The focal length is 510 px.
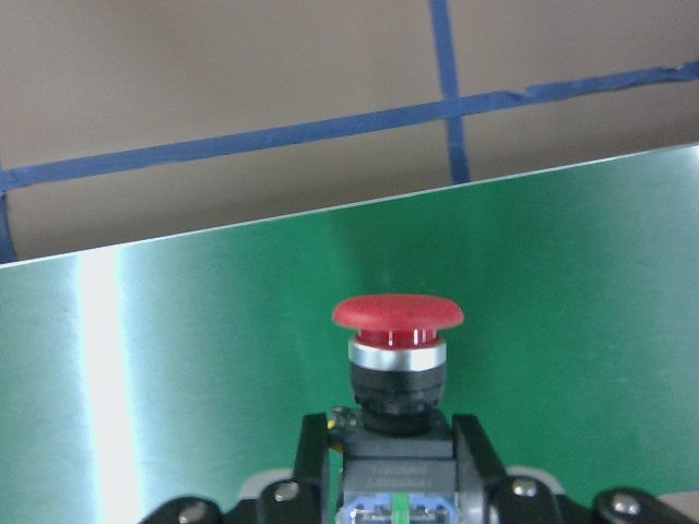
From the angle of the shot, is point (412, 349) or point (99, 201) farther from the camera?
point (99, 201)

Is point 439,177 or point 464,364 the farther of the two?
point 439,177

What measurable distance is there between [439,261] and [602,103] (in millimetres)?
153

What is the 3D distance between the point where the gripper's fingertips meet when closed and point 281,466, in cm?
7.0

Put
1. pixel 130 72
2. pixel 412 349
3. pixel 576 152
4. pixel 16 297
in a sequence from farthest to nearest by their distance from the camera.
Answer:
pixel 576 152 > pixel 130 72 > pixel 16 297 > pixel 412 349

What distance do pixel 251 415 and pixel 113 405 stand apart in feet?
0.184

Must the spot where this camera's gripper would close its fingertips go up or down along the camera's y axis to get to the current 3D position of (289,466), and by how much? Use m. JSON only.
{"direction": "down", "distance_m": 0.027}

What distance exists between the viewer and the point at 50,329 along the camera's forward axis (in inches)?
7.94

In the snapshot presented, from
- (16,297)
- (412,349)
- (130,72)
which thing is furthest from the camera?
(130,72)

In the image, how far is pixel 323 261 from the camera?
8.15 inches

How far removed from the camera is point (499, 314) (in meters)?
0.213

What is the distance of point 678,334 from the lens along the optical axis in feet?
0.717

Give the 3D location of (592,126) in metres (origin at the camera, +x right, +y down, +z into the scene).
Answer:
(0.134, -0.077, 0.282)

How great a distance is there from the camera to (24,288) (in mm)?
200

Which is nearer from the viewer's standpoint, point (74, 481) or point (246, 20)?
point (74, 481)

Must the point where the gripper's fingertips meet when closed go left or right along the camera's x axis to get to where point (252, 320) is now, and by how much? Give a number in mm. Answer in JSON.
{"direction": "left", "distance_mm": 52}

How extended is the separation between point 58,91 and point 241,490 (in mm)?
217

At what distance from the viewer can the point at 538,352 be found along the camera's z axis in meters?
0.215

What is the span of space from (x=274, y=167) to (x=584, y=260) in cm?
15.9

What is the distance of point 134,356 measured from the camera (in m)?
0.205

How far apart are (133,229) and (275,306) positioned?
0.364 ft

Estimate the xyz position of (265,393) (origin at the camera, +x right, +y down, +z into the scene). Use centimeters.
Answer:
(-3.5, 5.4, 20.9)

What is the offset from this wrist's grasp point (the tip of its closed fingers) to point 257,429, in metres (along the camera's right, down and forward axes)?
(-0.051, 0.011, 0.049)

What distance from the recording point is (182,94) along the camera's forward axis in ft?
0.869

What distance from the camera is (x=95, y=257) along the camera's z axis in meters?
0.200

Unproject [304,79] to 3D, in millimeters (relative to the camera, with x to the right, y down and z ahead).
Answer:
(-25, -98, 268)

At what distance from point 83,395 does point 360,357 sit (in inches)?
4.95
